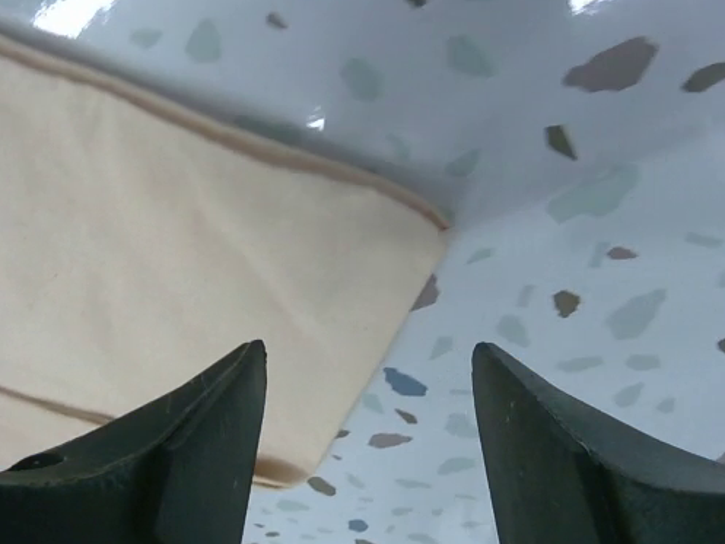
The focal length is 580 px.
- Relative to the camera, is pixel (416,412) farther off than pixel (226,204)? True or false?
- True.
- How far does pixel (203,531) lie from the point of view of this shot? [m]
- 0.095 m.
- So how far away from us is pixel (172,213) in this picture? [m]
- 0.190 m.
- Estimate the camera's range to pixel (711,321). [m]
- 0.187 m.
- Tell me how far it is between pixel (277,149) and pixel (172,213). [m]
- 0.047 m.
- Any idea how far pixel (203,531) is from pixel (45,12)? [m]
- 0.136 m.
